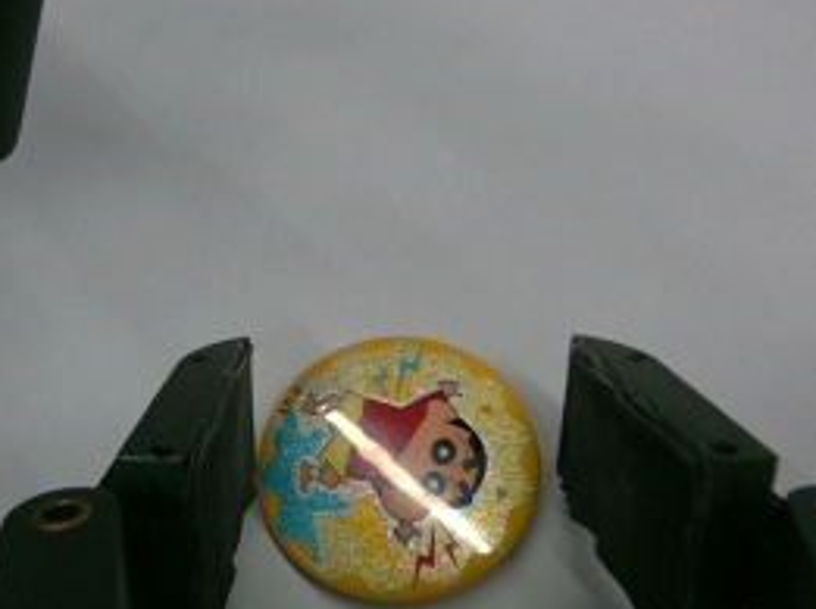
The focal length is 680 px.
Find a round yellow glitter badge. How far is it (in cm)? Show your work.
Position in the image: (398, 451)
Edge pixels: (398, 338), (398, 601)
Apparent size = 601 - 338 = 263 px
Actual size ≈ 4.2 cm
Distance from the camera = focal length * actual size / apparent size = 680 * 4.2 / 263 = 10.9 cm
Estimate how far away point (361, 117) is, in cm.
15.4
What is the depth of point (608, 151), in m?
0.142
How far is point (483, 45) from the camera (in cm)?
16.3
